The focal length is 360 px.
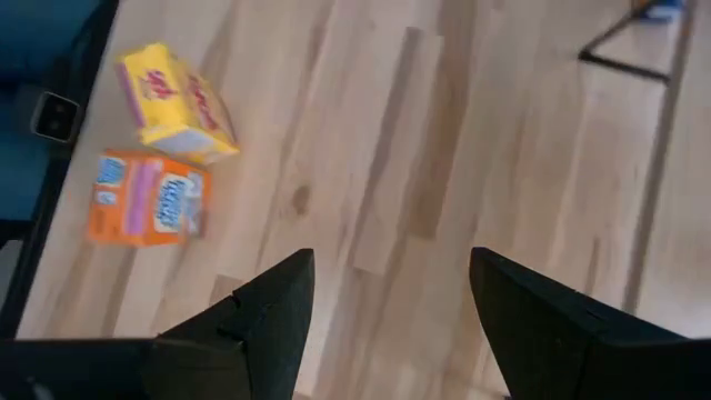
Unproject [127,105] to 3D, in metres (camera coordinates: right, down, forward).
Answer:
(-0.259, -0.105, 0.394)

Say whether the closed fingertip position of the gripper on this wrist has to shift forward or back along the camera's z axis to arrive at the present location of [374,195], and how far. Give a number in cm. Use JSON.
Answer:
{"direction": "forward", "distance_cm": 29.1}

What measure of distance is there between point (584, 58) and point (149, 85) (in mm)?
454

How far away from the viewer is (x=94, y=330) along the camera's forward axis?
38.0cm

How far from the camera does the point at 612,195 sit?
0.411m

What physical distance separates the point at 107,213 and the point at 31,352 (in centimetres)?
28.1

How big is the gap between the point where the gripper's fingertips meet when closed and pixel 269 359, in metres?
0.050

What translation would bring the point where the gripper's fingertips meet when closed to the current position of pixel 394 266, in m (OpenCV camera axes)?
(0.026, 0.055, 0.287)

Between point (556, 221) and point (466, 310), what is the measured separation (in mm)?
144

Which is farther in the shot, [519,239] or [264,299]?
[519,239]

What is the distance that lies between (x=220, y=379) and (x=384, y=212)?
35.1 centimetres

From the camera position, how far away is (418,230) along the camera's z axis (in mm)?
400

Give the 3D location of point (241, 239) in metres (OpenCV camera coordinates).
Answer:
(-0.131, 0.043, 0.391)

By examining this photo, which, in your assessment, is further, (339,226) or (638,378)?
(339,226)

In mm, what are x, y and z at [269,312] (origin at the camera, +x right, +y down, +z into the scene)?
(-18, 22, 69)

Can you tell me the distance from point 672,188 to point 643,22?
0.199m

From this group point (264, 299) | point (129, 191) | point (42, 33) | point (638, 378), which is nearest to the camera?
point (638, 378)

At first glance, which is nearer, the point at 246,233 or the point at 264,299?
the point at 264,299

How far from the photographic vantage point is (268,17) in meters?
0.406

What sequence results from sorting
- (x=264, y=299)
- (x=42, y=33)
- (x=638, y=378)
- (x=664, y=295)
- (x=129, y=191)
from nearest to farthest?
(x=638, y=378) < (x=264, y=299) < (x=129, y=191) < (x=42, y=33) < (x=664, y=295)

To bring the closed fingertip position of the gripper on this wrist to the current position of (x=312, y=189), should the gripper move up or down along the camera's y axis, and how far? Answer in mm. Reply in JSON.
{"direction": "up", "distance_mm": 30}

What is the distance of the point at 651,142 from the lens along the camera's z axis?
41.6 cm

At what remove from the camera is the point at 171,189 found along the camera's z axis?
0.309 m

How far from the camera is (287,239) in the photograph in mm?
393

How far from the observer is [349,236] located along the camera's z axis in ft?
1.300

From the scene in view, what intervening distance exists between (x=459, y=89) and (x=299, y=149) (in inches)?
7.64

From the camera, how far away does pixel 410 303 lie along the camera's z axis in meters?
0.395
